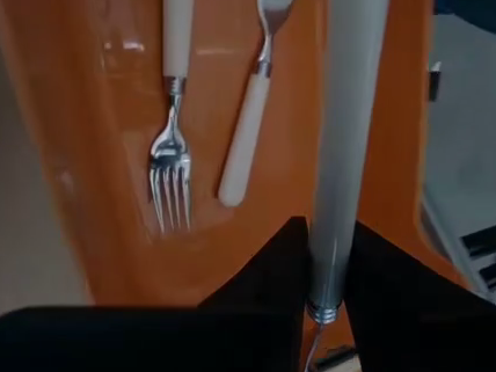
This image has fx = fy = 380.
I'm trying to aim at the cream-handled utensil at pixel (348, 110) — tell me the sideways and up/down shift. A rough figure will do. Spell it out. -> right zero centimetres, up four centimetres
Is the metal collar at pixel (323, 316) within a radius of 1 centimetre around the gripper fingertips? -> no
